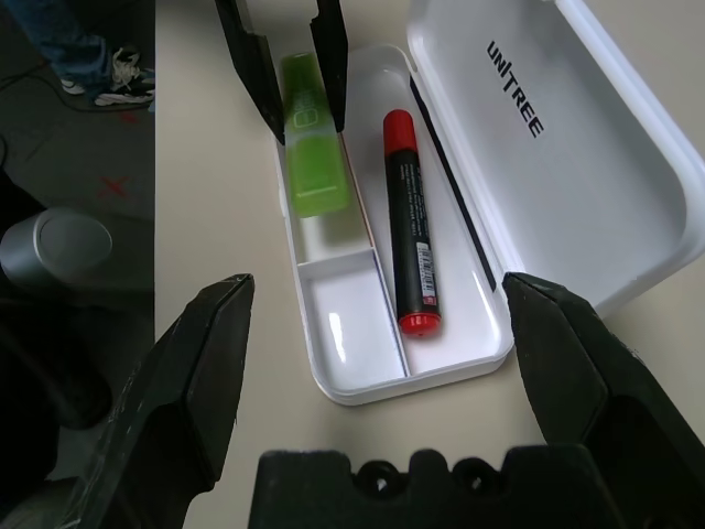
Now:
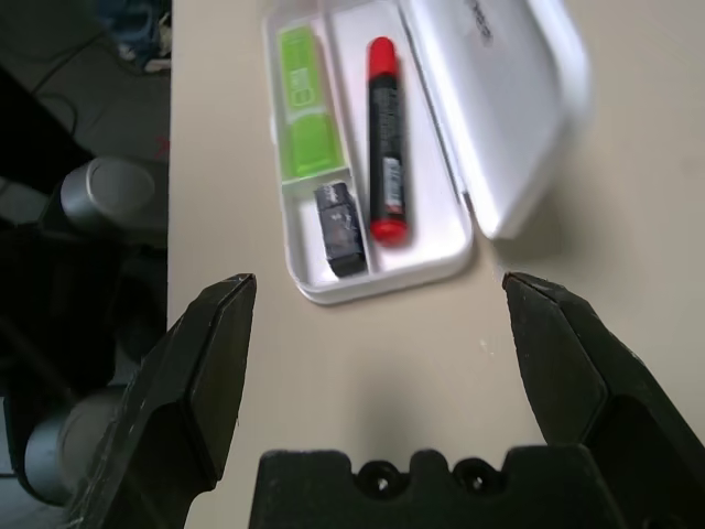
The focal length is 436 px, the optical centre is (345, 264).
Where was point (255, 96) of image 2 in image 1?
[256, 161]
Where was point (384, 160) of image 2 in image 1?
[416, 244]
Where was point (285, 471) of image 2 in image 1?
on the gripper
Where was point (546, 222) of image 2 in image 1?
hidden
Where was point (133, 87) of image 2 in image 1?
[76, 124]
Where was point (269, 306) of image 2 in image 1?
[282, 409]
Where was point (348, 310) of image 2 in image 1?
[377, 414]
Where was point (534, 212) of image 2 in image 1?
hidden
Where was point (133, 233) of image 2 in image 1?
[85, 293]
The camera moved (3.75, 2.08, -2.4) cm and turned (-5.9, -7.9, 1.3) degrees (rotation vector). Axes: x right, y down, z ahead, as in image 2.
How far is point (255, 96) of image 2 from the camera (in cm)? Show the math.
Same point in image 1: (256, 161)
Lens distortion: small
With the camera's turn undone = (256, 161) rotated by (5.9, 7.9, -1.3) degrees = (313, 116)
Parallax in x = 313 - 255 = 58 px
Pixels from centre = 313 - 345 = -32 px
Depth = (focal length * move right - pixels from centre * move ahead) / parallax = (436 * 3.75 - (-32) * (-2.4)) / 58 = (1635 - 76.8) / 58 = 1558.2 / 58 = 26.9 cm
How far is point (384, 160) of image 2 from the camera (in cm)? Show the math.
Same point in image 1: (416, 244)
Lens distortion: small
With the camera's turn undone = (416, 244) rotated by (5.9, 7.9, -1.3) degrees = (480, 195)
Parallax in x = 480 - 384 = 96 px
Pixels from centre = 480 - 345 = 135 px
Depth = (focal length * move right - pixels from centre * move ahead) / parallax = (436 * 3.75 - 135 * (-2.4)) / 96 = (1635 - (-324)) / 96 = 1959 / 96 = 20.4 cm
